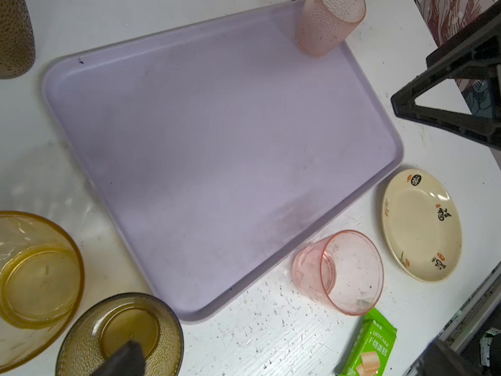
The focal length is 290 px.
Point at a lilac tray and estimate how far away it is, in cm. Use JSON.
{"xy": [231, 137], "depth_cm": 33.8}
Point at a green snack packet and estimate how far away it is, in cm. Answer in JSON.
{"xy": [373, 344], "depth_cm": 33.3}
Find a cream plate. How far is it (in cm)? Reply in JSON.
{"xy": [419, 212], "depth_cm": 43.0}
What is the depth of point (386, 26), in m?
0.512
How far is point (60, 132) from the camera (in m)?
0.270
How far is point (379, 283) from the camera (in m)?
0.285
